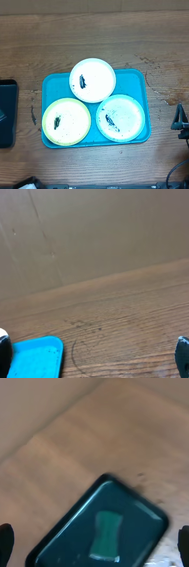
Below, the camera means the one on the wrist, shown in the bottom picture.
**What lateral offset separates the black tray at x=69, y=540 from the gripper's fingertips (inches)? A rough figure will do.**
2 inches left

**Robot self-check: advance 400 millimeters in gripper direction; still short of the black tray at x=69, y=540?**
No

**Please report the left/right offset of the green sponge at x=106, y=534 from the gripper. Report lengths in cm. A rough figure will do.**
2 centimeters right

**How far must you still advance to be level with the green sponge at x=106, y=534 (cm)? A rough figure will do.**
21 centimeters

